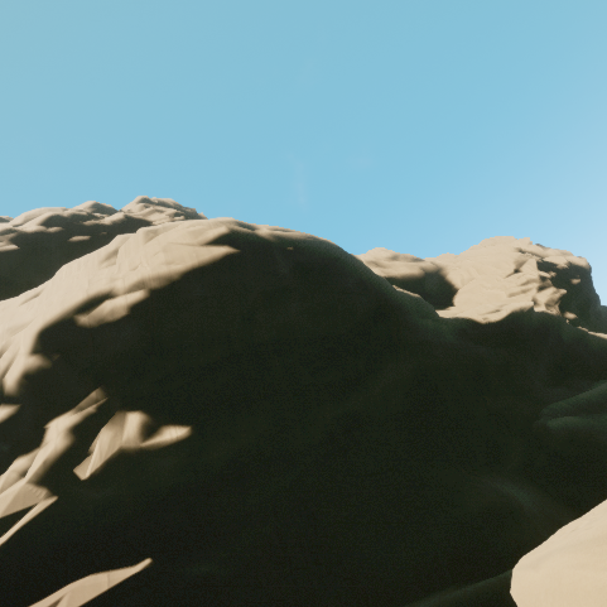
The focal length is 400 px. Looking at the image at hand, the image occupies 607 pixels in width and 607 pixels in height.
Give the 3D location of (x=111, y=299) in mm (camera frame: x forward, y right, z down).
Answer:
(25511, -11716, -144)

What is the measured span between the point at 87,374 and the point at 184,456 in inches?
313

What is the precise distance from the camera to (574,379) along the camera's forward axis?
40838 mm

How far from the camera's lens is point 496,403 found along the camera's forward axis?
33757 mm

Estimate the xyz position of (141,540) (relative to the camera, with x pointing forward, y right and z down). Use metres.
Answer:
(19.88, -8.01, 11.87)

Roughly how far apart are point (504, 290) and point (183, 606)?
5326cm

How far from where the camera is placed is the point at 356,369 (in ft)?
97.3

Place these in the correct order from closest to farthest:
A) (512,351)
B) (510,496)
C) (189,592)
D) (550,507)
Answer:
1. (189,592)
2. (510,496)
3. (550,507)
4. (512,351)

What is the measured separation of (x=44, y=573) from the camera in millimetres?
18359

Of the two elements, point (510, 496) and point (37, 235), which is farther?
point (37, 235)

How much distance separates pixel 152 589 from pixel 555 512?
80.5 ft

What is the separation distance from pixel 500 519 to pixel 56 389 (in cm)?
2705

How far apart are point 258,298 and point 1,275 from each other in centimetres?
3007

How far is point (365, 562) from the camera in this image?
787 inches

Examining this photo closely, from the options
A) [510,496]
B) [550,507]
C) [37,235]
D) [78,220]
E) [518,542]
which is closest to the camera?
[518,542]

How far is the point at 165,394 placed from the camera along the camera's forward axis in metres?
23.5

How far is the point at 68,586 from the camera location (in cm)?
1751

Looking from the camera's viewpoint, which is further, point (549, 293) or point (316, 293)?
point (549, 293)

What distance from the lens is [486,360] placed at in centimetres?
3758

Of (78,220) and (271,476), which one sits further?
(78,220)

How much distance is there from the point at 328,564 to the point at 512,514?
11675mm

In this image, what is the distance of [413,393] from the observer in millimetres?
32256

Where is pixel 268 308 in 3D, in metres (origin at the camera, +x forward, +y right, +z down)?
(30.64, -2.58, 0.47)
